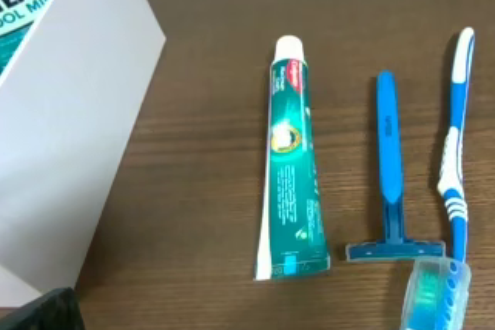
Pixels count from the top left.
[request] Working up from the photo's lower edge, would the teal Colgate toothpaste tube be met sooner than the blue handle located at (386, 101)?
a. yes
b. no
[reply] a. yes
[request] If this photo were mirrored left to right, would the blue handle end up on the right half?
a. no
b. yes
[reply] a. no
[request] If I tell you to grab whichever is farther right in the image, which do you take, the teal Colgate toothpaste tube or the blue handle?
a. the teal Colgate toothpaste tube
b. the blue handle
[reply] b. the blue handle
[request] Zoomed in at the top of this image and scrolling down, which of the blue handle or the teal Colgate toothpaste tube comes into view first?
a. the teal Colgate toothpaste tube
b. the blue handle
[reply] b. the blue handle
